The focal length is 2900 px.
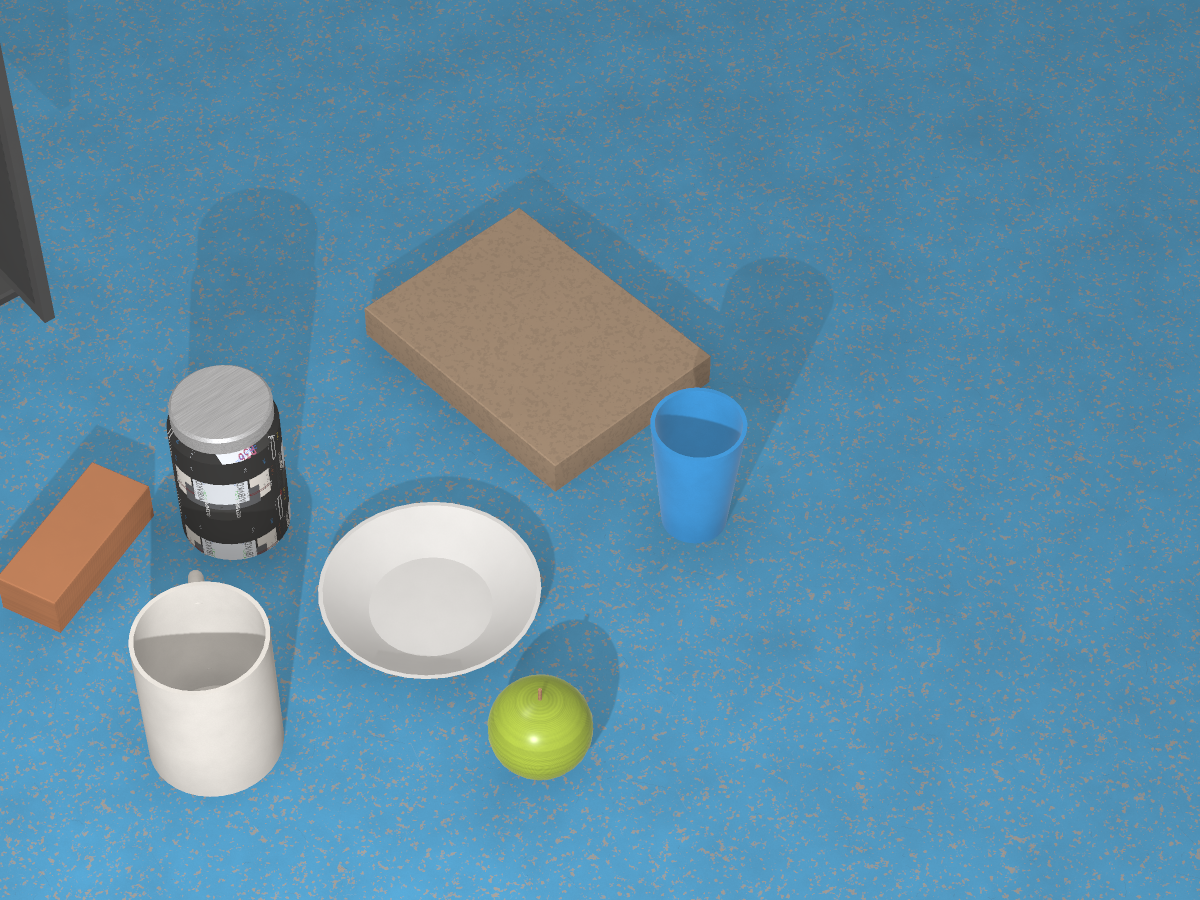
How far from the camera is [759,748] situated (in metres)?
1.892

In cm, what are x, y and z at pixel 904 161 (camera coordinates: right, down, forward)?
(23.6, -22.3, 224.7)

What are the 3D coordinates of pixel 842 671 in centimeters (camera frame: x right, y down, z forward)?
(16.2, 14.8, 193.2)

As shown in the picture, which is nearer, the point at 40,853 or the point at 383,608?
the point at 40,853

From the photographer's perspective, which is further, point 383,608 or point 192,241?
point 192,241

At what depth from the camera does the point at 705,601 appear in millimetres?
1969

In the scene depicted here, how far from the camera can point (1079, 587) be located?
6.493 ft

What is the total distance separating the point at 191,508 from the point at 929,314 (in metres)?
0.569

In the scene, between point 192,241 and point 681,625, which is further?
point 192,241

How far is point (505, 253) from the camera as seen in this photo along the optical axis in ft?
7.019

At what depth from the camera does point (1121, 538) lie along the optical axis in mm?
2007

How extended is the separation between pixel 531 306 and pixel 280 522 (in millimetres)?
259

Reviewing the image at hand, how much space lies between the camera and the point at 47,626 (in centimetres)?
195.0

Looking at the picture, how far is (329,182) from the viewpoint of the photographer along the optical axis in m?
2.228

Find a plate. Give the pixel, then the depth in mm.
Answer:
(429, 590), 1968 mm

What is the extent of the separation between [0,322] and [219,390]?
28.8cm

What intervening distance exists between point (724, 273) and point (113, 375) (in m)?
0.457

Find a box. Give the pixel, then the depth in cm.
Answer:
(75, 547), 195.2 cm

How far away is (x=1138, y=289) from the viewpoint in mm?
2161
